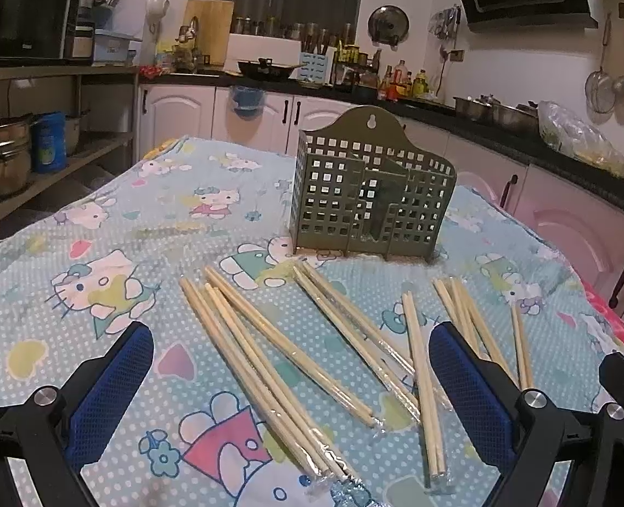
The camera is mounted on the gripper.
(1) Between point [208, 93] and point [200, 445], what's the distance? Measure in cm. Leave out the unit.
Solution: 173.9
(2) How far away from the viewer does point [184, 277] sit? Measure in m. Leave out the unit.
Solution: 0.281
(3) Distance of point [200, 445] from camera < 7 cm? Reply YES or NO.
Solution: NO
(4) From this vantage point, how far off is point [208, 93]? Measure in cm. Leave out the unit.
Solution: 154.6
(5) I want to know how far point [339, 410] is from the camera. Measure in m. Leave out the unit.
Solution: 0.192
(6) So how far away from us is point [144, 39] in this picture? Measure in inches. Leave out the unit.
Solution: 61.5
